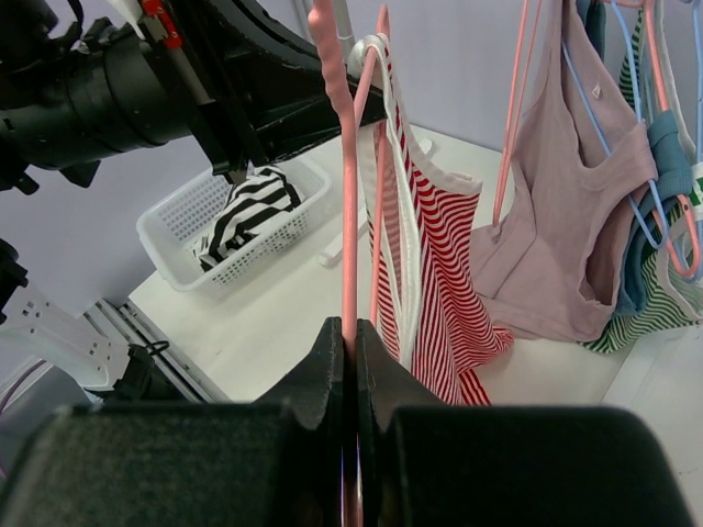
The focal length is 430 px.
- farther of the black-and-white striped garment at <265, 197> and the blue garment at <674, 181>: black-and-white striped garment
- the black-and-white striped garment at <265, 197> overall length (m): 0.241
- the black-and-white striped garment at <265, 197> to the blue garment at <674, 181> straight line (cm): 67.4
